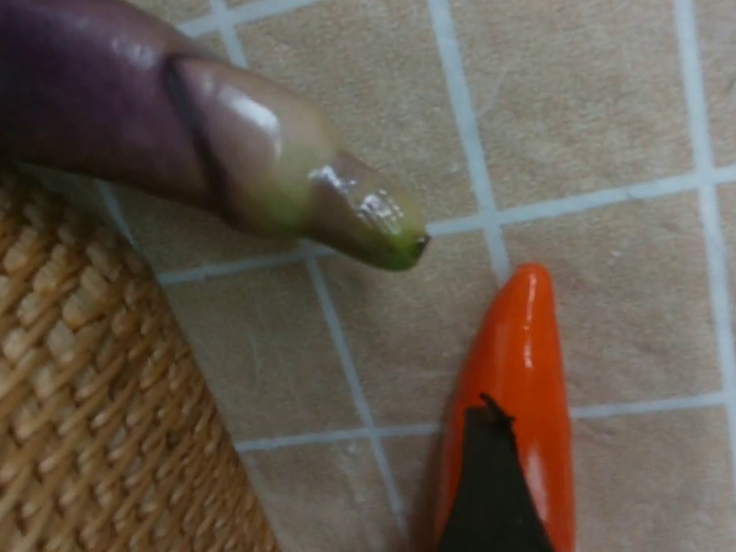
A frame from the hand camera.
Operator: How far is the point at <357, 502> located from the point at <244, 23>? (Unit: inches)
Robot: approx 4.7 inches
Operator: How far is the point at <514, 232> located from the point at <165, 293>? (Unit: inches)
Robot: approx 3.2 inches
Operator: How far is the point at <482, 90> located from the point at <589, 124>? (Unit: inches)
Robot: approx 0.8 inches
